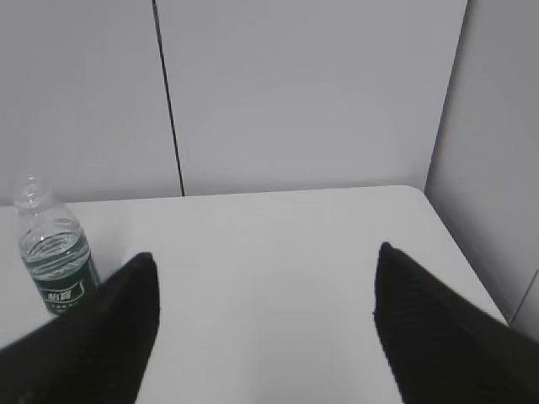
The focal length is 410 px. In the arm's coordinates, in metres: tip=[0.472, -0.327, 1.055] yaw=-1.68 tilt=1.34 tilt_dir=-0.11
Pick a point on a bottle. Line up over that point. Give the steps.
Bottle: pixel (55, 257)
Spot straight below the gripper: below the image
Error right in the image ≈ -0.197 m
Error up in the image ≈ 0.196 m
Image right, in the arm's axes = (cos(yaw), sin(yaw)) = (cos(-1.68), sin(-1.68)) = (-0.109, -0.994)
Image up, in the arm's axes = (-sin(yaw), cos(yaw)) = (0.994, -0.109)
Move = error right × image right + error up × image up = -0.197 × (-0.109, -0.994) + 0.196 × (0.994, -0.109) = (0.216, 0.174) m
New position = tip + move = (0.472, -0.327) + (0.216, 0.174) = (0.688, -0.153) m
Distance to move = √(0.216² + 0.174²) = 0.277 m
Lined up before moving (within 0.02 m)? 0.277 ≥ 0.02, so no
